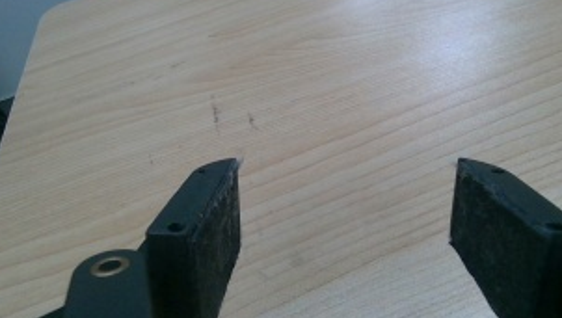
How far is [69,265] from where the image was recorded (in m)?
0.206

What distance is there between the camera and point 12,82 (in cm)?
139.0

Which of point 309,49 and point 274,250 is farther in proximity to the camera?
point 309,49

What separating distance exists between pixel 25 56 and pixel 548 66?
1512mm

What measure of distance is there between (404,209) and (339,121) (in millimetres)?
70

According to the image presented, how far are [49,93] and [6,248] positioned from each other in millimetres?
146

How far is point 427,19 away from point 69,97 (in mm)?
270

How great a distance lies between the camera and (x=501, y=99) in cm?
21.4

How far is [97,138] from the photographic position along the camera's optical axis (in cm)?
27.2

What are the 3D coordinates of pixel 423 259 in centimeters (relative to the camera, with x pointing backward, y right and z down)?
(-16.4, 5.9, 4.2)

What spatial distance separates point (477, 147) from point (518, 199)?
143 mm

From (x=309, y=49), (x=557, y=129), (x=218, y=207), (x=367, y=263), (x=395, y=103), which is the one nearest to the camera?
(x=218, y=207)

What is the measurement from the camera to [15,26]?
1.292 m

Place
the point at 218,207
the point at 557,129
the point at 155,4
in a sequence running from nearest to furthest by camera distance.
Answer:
1. the point at 218,207
2. the point at 557,129
3. the point at 155,4

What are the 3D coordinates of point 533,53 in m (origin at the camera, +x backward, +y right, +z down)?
(-0.232, 0.151, -0.064)

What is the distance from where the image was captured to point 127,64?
0.331 m

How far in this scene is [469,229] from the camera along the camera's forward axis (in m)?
0.080

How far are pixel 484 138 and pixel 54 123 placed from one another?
282mm

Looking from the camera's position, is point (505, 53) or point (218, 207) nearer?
point (218, 207)

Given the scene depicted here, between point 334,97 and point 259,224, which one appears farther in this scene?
point 334,97

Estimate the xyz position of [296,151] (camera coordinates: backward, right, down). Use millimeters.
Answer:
(-223, 9, -4)

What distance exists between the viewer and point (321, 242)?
181 mm

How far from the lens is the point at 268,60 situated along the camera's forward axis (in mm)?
289
